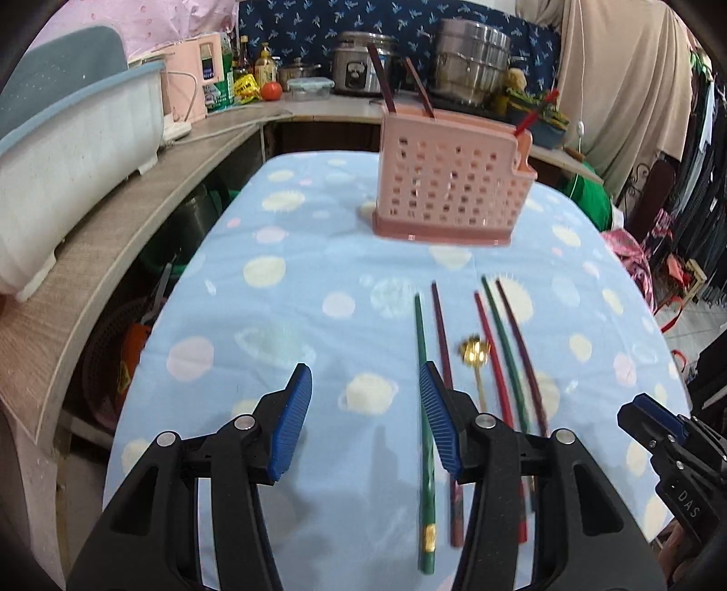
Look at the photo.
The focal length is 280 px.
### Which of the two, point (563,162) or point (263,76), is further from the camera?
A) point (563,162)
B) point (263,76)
B) point (263,76)

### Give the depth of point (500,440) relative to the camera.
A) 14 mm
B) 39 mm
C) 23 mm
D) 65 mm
D) 65 mm

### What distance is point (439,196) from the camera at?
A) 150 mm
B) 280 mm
B) 280 mm

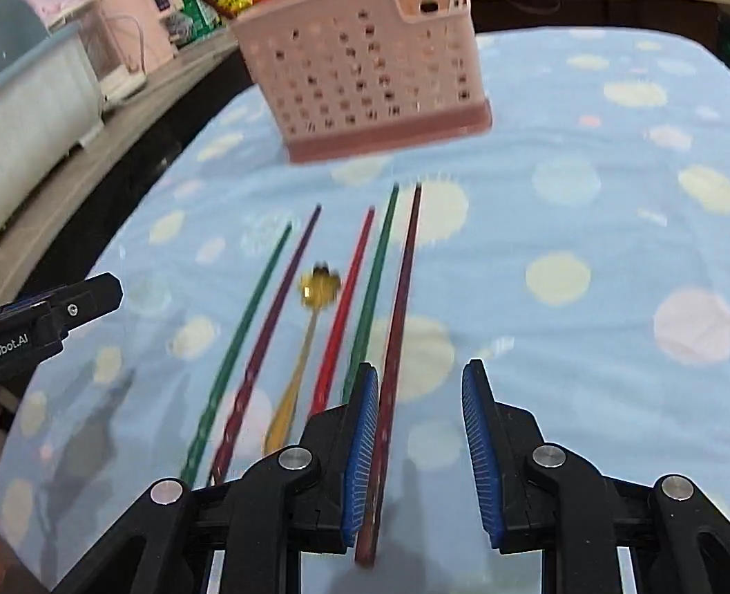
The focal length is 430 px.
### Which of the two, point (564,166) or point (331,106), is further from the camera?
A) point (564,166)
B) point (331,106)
B) point (331,106)

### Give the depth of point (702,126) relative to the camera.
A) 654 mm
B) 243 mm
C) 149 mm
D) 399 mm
B) 243 mm

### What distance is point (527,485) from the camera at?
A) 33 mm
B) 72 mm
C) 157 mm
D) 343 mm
B) 72 mm

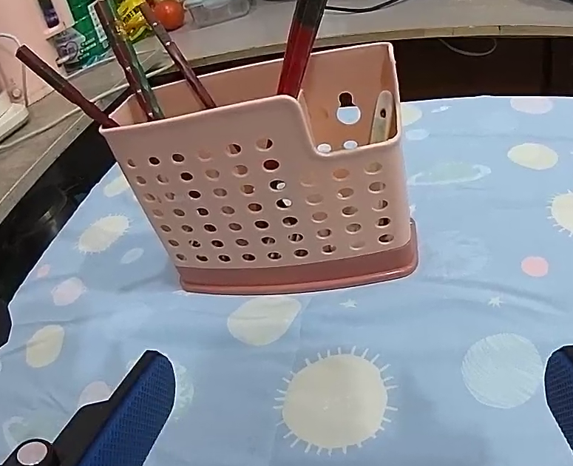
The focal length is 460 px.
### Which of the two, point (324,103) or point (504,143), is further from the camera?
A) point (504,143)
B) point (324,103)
A) point (504,143)

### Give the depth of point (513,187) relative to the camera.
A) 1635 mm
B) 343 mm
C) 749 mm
B) 343 mm

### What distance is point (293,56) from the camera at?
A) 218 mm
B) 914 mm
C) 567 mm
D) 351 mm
A) 218 mm

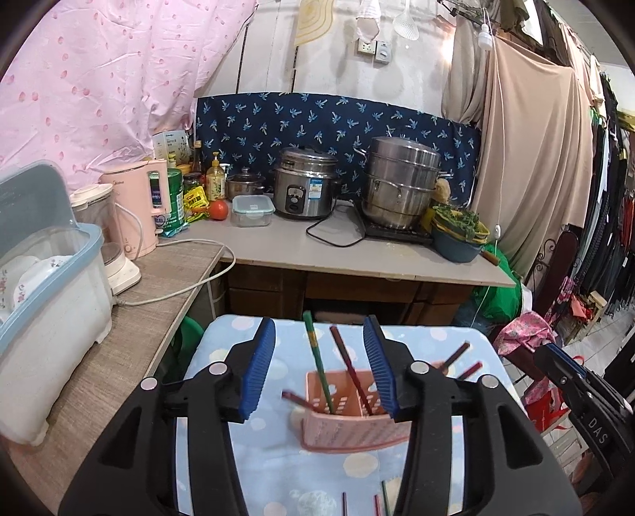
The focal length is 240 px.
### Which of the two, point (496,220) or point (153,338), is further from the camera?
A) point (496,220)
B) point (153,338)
A) point (496,220)

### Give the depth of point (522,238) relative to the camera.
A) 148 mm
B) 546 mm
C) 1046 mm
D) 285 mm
C) 1046 mm

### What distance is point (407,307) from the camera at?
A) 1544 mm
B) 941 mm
B) 941 mm

